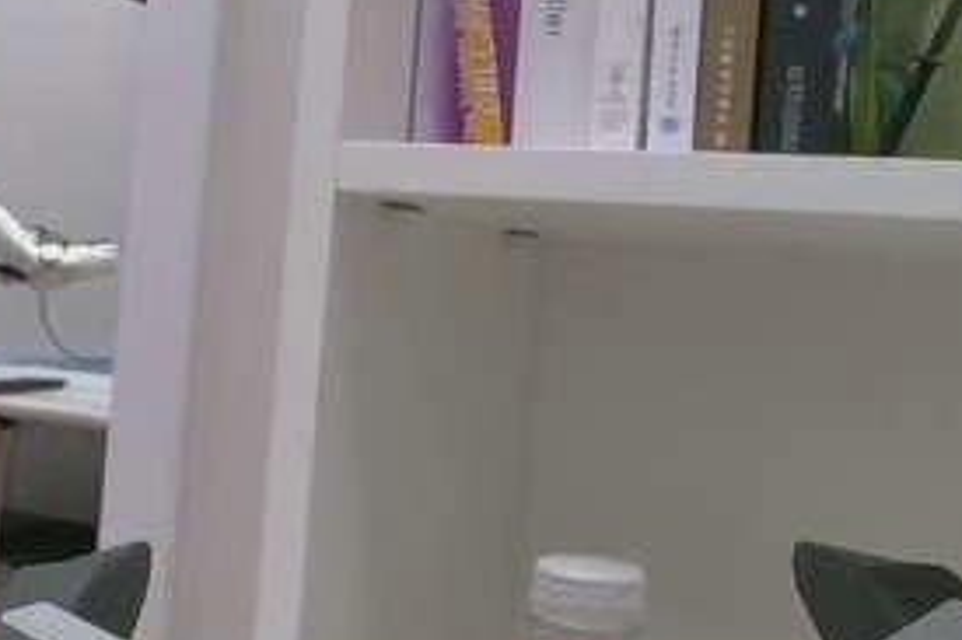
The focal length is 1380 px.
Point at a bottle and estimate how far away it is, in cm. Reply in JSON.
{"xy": [589, 599], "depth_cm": 46.5}
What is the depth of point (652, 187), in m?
0.45
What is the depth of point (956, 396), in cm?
62.5
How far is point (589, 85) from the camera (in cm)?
51.6
